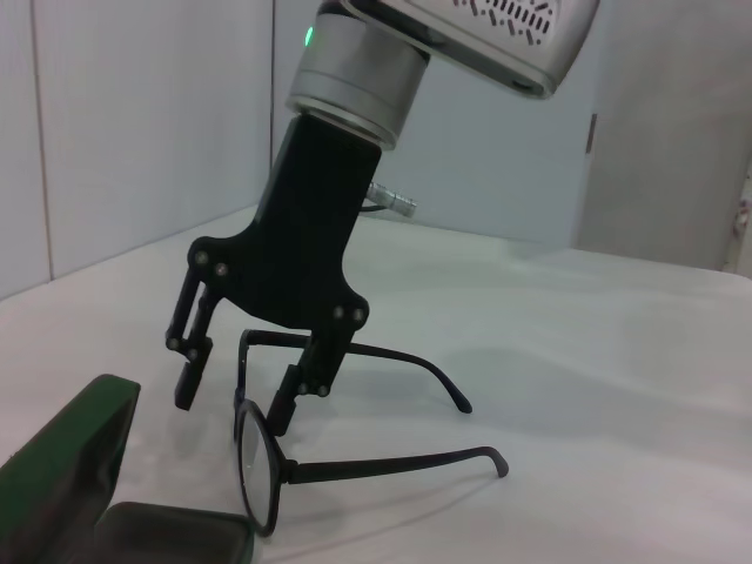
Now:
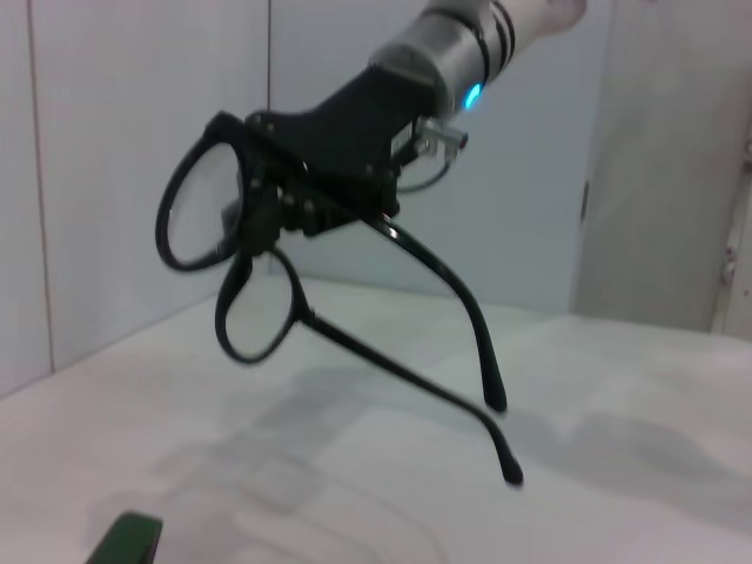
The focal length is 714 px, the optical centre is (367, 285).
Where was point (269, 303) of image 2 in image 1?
hidden
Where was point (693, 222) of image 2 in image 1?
[708, 173]
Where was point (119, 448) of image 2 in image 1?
[113, 347]
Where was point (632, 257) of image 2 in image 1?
[644, 207]
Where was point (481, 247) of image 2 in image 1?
[483, 179]
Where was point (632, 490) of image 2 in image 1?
[610, 401]
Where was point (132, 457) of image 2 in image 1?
[125, 355]
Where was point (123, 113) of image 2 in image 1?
[123, 23]
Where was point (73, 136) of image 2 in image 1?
[71, 43]
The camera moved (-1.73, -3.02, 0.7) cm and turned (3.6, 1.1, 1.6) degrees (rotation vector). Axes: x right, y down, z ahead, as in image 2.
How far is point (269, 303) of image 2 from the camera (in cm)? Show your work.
Match in image 1: hidden, so can't triangulate
Depth by eye ≈ 80.1 cm
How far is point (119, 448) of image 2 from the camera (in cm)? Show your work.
Match in image 1: (113, 347)
Lens distortion: small
Without the rotation = (113, 347) rotated by (-3.6, -1.1, -1.6) degrees = (98, 401)
Disparity in y = 401 - 448 = -47 px
Pixels from centre = 401 - 285 = 116 px
Depth = (focal length * move down - pixels from centre * move ahead) / disparity = (714 * (-3.02) - 116 * 0.7) / (-47) = (-2156.28 - 81.2) / (-47) = -2237.48 / (-47) = 47.6 cm
